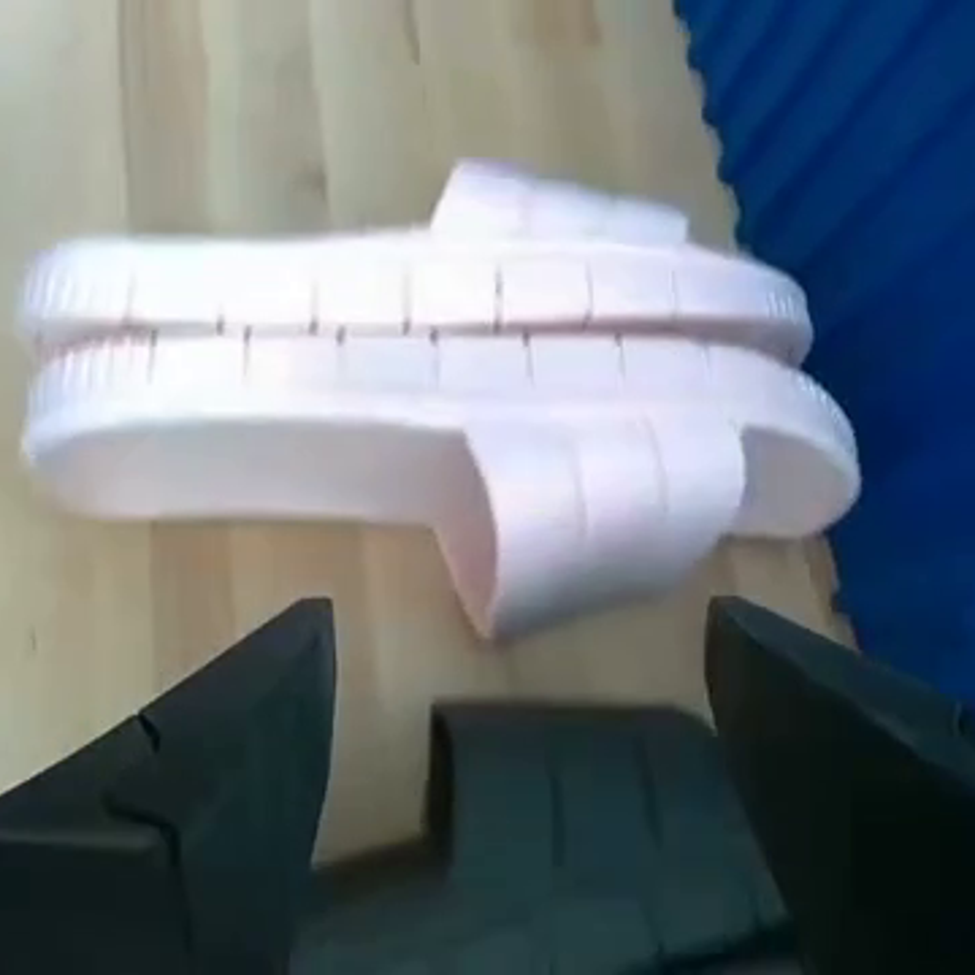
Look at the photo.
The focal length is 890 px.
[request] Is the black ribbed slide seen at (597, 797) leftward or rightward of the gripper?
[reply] right
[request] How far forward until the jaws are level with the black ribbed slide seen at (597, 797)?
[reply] 6.2 centimeters
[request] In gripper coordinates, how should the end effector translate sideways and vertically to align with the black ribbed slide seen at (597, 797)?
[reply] right: 2.0 centimeters and down: 7.8 centimeters
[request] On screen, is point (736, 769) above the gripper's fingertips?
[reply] no
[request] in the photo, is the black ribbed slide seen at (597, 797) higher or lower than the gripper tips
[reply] lower
